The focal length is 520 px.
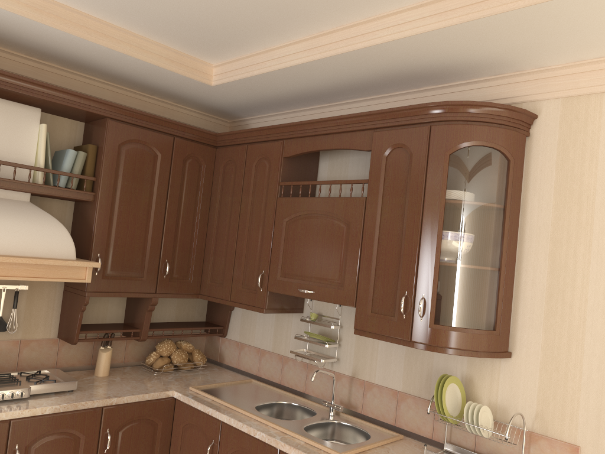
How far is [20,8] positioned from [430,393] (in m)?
2.45

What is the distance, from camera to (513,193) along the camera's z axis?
215 cm

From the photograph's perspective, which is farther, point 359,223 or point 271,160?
point 271,160

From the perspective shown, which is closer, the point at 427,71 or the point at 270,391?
the point at 427,71

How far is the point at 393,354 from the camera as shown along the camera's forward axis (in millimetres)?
2570

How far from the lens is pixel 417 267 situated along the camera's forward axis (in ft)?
7.18

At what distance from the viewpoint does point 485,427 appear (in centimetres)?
209

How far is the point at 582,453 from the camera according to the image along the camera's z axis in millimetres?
1952

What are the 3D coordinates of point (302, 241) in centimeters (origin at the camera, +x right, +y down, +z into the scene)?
(0, 7, 267)

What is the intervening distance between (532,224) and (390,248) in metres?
0.59

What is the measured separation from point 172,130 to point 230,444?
68.0 inches

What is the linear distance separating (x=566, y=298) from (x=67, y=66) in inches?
106

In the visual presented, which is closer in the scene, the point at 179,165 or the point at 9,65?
the point at 9,65

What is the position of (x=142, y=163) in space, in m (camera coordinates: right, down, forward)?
(-0.90, -0.35, 2.92)

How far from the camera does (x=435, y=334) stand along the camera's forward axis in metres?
2.11

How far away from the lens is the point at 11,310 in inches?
108

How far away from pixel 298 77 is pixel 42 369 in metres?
2.08

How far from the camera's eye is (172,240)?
121 inches

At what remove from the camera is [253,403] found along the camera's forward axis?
2.69 m

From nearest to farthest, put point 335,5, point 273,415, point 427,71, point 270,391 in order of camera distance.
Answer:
point 335,5 < point 427,71 < point 273,415 < point 270,391

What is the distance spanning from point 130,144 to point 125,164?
4.6 inches

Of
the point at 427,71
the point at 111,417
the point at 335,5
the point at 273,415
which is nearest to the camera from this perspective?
the point at 335,5

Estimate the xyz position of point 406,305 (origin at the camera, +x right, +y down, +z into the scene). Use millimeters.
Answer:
(435, 331, 2197)
